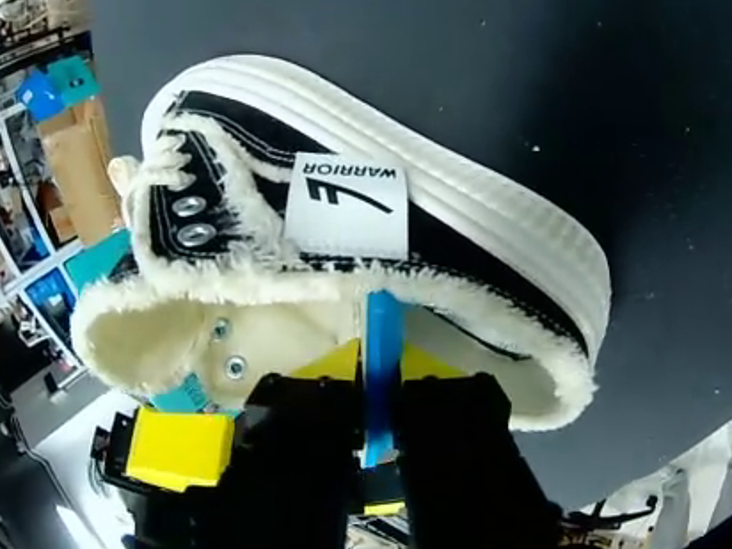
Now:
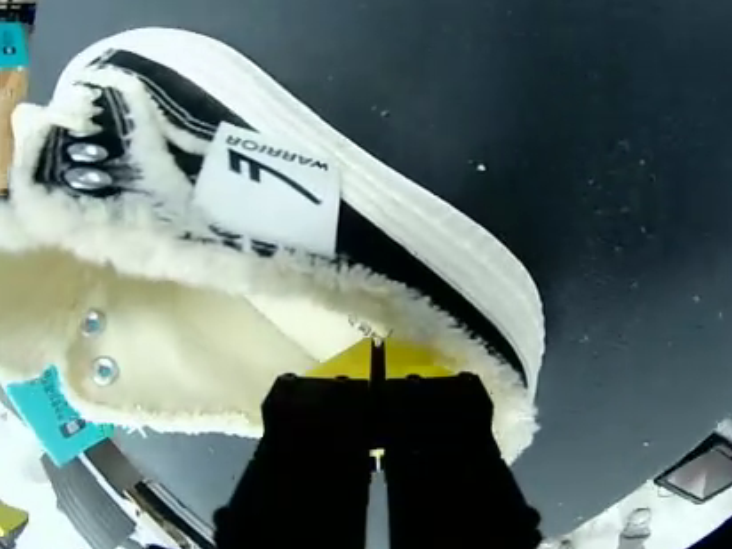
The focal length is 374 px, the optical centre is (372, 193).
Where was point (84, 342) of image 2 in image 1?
[215, 347]
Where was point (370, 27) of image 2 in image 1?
[412, 26]
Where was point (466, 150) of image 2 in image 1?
[523, 131]
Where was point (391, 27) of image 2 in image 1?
[432, 23]
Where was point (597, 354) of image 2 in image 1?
[668, 305]
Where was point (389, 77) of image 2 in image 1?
[442, 70]
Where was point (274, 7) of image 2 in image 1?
[320, 20]
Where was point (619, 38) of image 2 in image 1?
out of view
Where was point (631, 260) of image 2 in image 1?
[691, 217]
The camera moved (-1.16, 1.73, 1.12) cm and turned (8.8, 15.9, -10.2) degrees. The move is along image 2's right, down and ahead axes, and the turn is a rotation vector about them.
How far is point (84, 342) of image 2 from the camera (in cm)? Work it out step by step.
In image 1: (215, 347)
Lens distortion: too large to triangulate
Depth by eye ~ 9.3 cm
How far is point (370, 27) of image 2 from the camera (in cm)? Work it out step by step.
In image 1: (412, 26)
Lens distortion: too large to triangulate
Depth by eye ~ 11.9 cm
